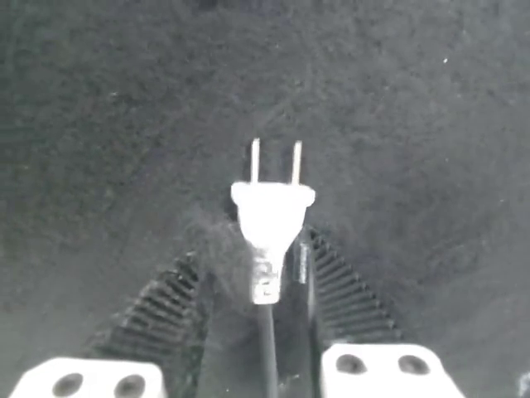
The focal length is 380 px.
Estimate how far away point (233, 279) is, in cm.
12.5
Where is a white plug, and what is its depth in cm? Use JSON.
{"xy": [271, 207], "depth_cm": 11.4}
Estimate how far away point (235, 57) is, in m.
0.111
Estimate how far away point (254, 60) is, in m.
0.111
